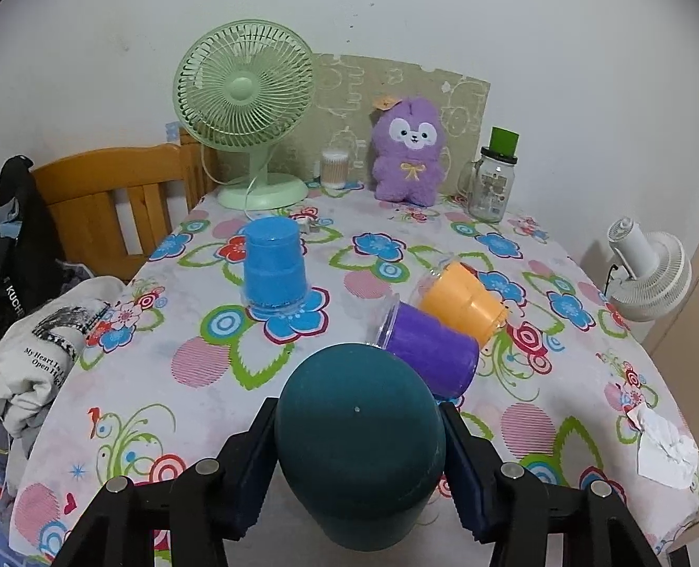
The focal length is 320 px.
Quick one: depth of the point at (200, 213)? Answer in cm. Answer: 51.9
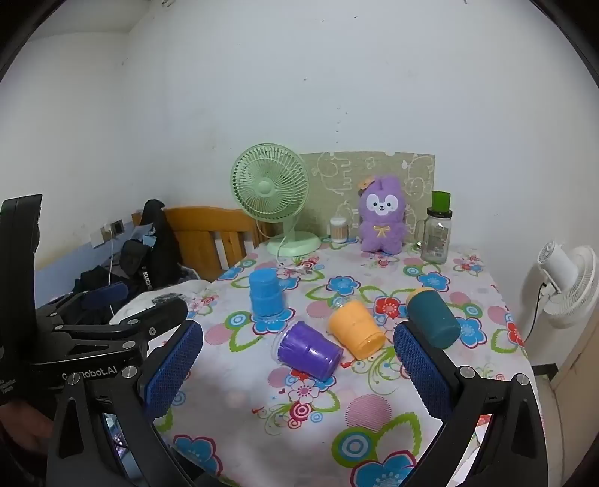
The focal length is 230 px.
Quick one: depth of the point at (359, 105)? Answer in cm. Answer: 56.7
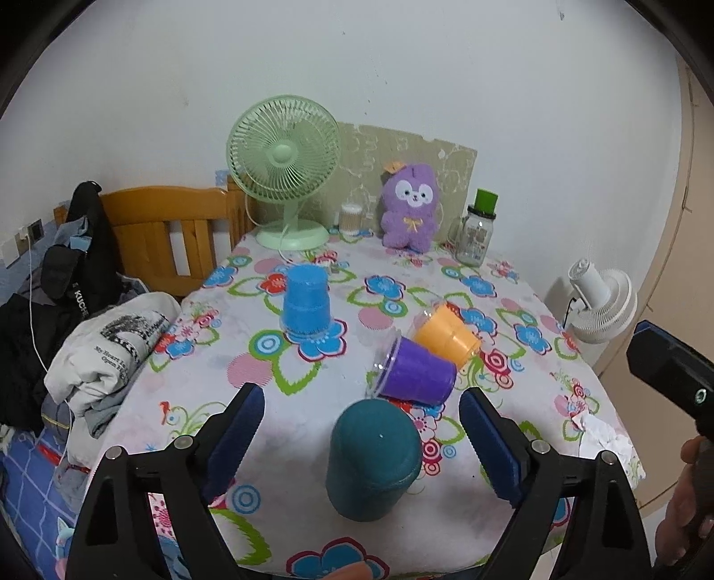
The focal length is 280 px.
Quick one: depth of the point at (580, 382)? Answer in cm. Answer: 33.7
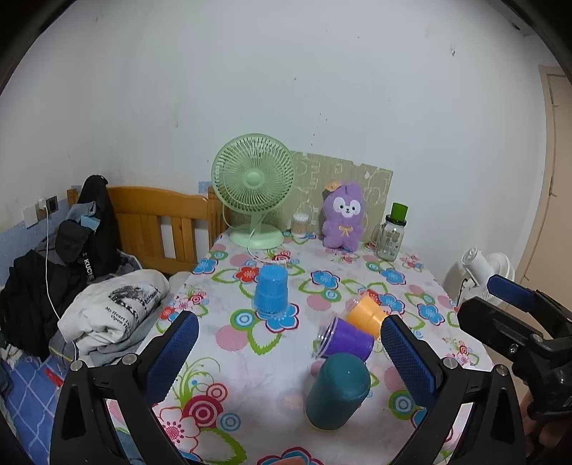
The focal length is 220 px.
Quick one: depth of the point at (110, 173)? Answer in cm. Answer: 70.2
